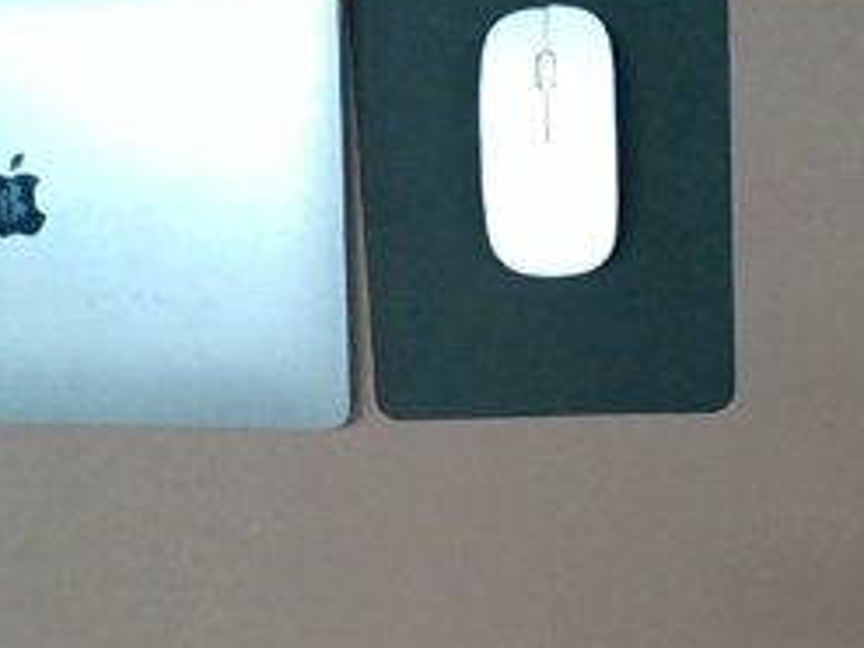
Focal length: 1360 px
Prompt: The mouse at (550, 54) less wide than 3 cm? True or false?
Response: False

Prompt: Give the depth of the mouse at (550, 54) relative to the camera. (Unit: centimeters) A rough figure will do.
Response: 58 cm

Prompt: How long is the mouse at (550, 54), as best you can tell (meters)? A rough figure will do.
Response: 0.11 m

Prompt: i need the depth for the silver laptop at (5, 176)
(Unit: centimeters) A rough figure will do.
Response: 60 cm

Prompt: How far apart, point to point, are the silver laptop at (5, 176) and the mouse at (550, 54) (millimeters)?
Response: 251 mm

